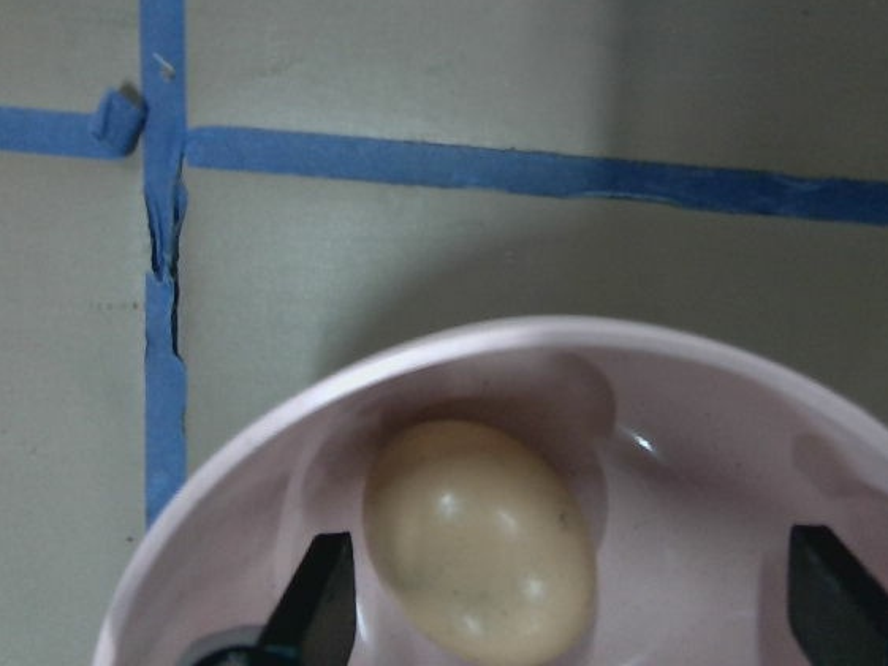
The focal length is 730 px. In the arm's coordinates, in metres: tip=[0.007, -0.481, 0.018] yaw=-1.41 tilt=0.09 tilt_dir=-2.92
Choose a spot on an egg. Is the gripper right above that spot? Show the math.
Egg: at (478, 538)
Going straight down, the gripper lands at: (565, 551)
Error right in the image: about -0.019 m
Error up in the image: about 0.008 m
Image right, in the arm's axes = (cos(yaw), sin(yaw)) = (cos(-1.41), sin(-1.41)) = (0.160, -0.987)
Image up, in the arm's axes = (-sin(yaw), cos(yaw)) = (0.987, 0.160)
Move = error right * image right + error up * image up = -0.019 * (0.160, -0.987) + 0.008 * (0.987, 0.160) = (0.005, 0.020) m
New position = tip + move = (0.007, -0.481) + (0.005, 0.020) = (0.012, -0.461) m
Length of the move = sqrt(0.005^2 + 0.020^2) = 0.021 m
Lined up (within 0.02 m)? 0.021 >= 0.02, so no
